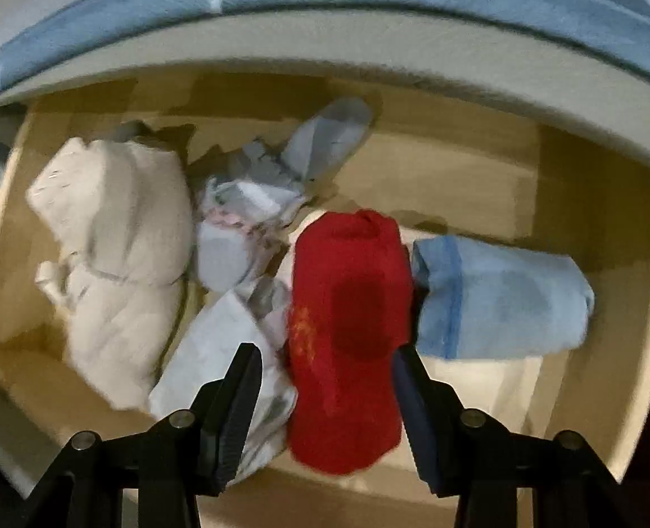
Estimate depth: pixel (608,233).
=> ~14.6 cm
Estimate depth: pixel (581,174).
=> ~17.8 cm
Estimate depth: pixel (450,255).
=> ~15.5 cm
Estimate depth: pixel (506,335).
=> ~14.0 cm
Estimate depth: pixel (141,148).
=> ~14.1 cm
